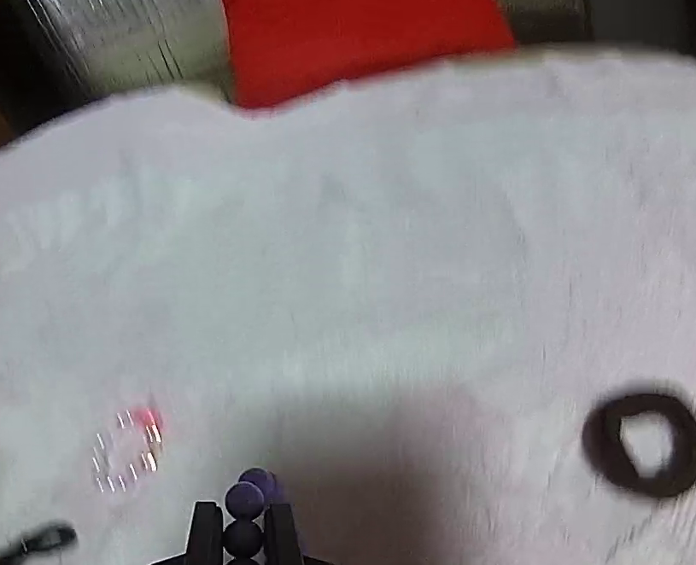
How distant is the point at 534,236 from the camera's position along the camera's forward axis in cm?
26.8

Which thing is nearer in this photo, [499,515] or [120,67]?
[499,515]

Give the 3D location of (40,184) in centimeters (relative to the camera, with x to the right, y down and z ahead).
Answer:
(-36.4, -13.5, 55.7)

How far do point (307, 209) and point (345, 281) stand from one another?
0.315ft

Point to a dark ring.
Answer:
(646, 445)

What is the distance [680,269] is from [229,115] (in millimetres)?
529

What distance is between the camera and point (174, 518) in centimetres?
19.2

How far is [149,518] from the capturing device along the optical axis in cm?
19.5

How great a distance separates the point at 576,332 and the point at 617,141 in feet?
0.63

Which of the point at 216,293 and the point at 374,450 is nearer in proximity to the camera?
the point at 374,450

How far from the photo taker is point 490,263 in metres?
0.26

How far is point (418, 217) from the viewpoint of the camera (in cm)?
31.0

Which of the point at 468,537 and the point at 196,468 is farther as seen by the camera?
the point at 196,468

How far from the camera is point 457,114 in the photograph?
1.368 feet

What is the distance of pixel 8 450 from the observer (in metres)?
0.26

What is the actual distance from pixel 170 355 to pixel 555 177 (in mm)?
255

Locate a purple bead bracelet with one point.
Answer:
[246,538]

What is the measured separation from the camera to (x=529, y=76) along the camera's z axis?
1.516 ft

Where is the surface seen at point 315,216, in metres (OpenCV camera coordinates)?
(-0.020, -0.044, 0.347)
